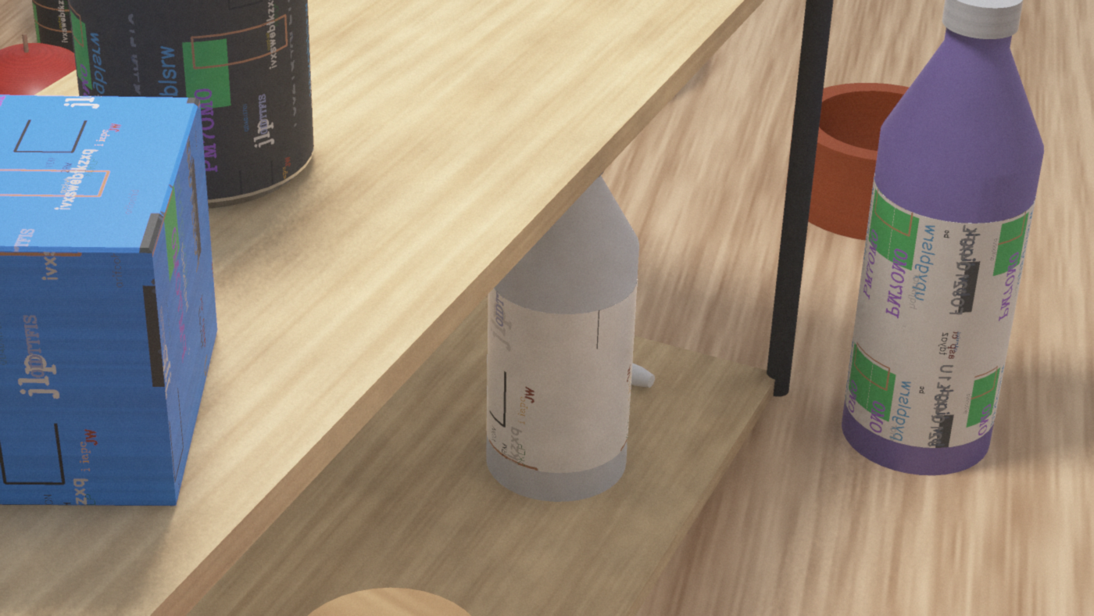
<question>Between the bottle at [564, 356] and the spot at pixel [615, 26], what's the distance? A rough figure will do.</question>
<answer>15 cm</answer>
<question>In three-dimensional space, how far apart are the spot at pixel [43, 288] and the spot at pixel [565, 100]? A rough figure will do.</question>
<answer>25 cm</answer>
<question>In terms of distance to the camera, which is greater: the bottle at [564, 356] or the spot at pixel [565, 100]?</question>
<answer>The bottle at [564, 356]</answer>
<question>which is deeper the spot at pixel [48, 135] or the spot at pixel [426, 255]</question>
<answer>The spot at pixel [426, 255]</answer>
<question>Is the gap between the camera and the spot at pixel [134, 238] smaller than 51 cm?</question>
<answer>Yes</answer>
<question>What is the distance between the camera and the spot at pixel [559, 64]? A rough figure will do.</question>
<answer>62 cm</answer>
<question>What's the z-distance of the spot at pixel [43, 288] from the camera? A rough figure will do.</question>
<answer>38 cm</answer>
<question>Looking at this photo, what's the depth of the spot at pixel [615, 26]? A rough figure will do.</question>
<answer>65 cm</answer>
